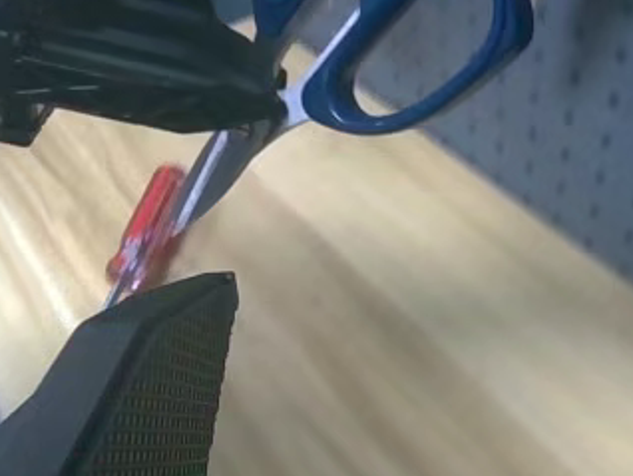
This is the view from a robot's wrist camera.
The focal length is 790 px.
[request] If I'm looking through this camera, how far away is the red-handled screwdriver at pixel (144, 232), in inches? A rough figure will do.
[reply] 18 inches
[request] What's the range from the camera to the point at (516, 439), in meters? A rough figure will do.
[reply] 0.35 meters
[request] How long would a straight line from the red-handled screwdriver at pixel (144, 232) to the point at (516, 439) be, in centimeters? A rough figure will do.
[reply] 24 centimeters
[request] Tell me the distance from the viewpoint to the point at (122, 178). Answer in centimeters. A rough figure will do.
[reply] 52 centimeters
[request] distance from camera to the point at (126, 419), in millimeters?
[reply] 74 millimeters
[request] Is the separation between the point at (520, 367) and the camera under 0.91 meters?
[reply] yes
